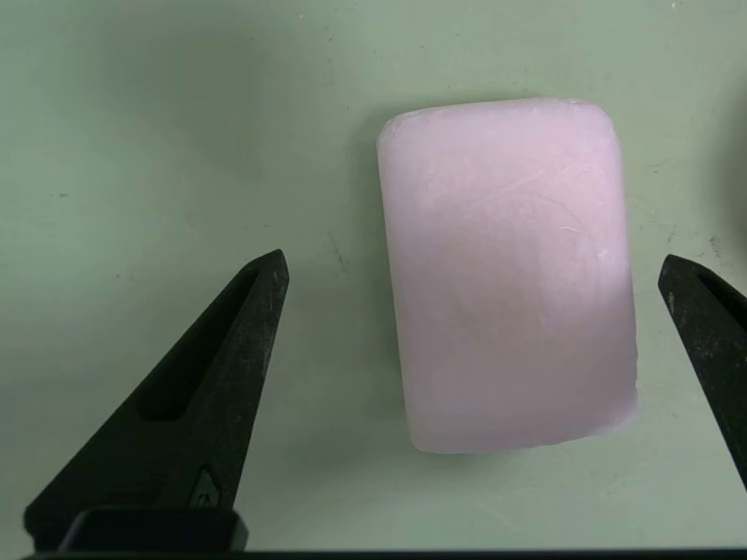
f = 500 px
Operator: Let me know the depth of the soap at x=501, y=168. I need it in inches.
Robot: About 4.7 inches.
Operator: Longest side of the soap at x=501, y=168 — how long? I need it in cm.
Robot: My estimate is 8.5 centimetres.
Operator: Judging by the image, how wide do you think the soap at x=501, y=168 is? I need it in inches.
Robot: Maybe 2.3 inches.
